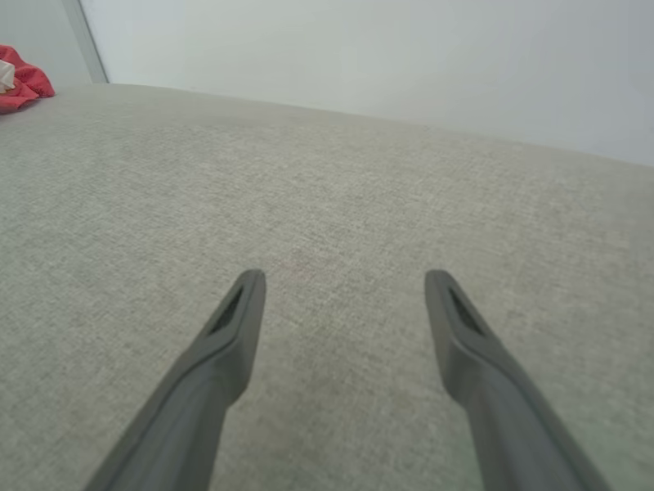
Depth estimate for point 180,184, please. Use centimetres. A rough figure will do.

~21 cm

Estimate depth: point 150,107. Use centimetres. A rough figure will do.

~36 cm

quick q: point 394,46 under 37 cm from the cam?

No

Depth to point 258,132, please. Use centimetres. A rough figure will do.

~28 cm

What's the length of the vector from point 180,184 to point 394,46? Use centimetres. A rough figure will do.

~37 cm

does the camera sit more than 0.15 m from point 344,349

No

